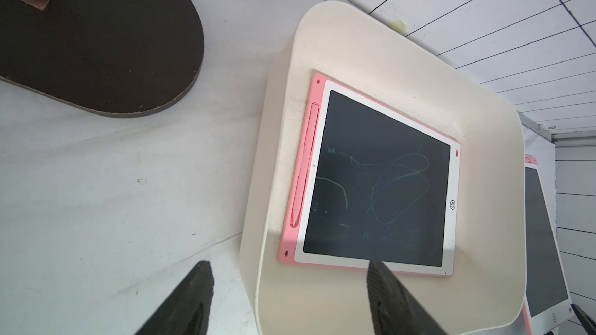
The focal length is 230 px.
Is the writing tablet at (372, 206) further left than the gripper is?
No
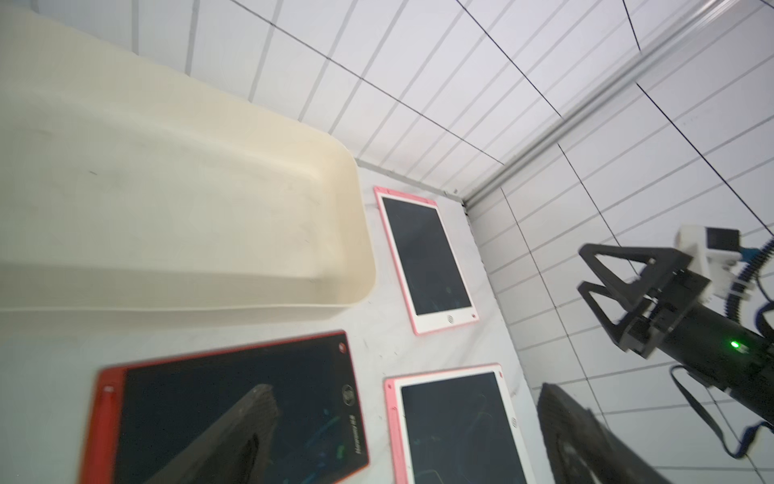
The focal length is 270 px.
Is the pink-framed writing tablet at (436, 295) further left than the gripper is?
No
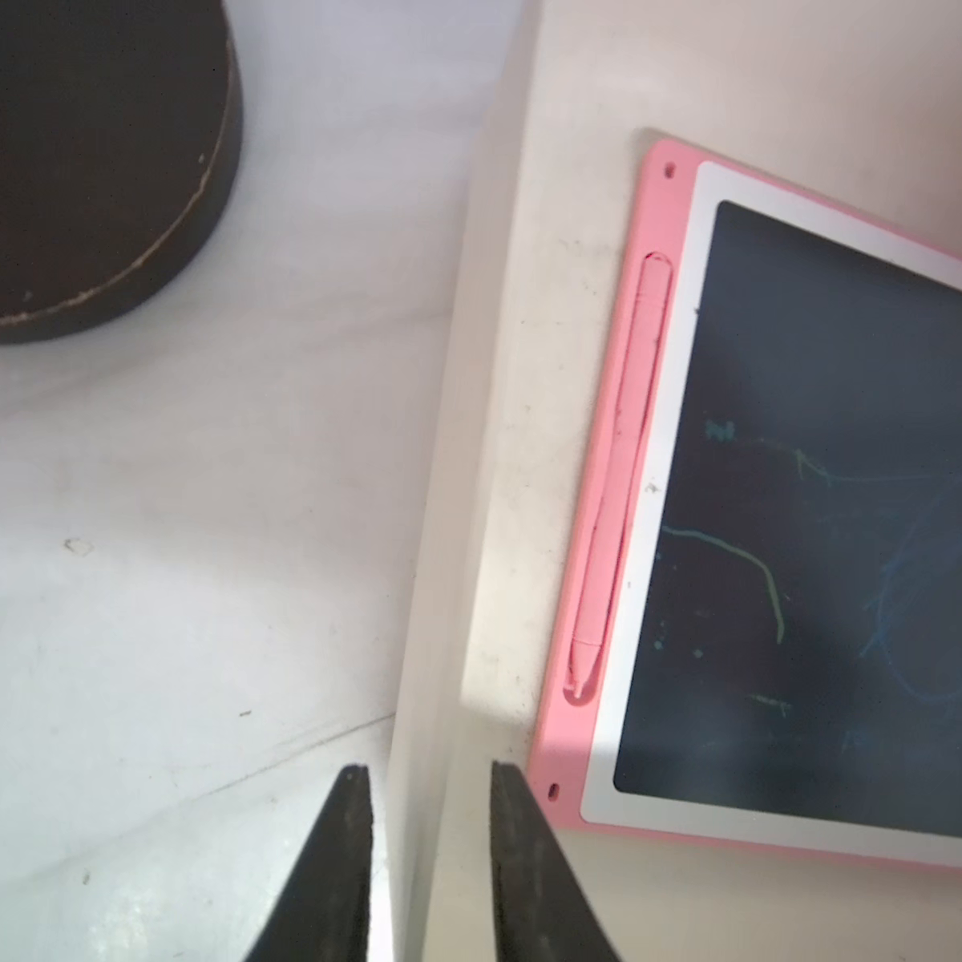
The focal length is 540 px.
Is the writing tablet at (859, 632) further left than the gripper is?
No
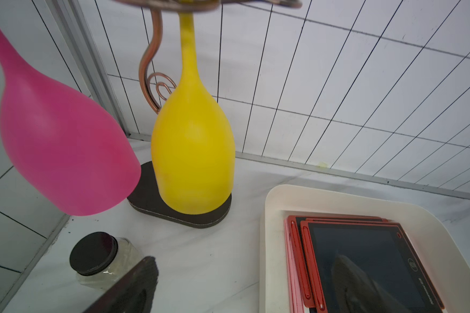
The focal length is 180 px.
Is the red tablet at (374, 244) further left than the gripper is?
No
